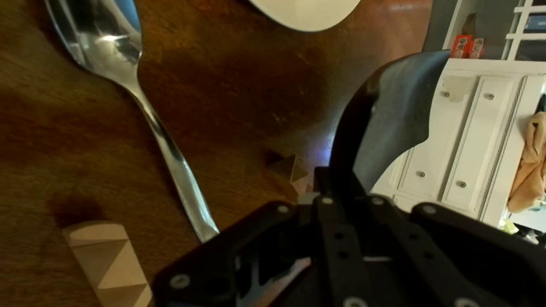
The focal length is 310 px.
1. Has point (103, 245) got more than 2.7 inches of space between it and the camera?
Yes
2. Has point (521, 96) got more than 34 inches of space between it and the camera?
Yes
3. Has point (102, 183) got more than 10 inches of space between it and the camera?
No
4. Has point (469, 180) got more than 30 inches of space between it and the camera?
Yes
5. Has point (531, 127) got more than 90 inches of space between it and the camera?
No
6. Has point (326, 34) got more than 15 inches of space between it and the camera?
No
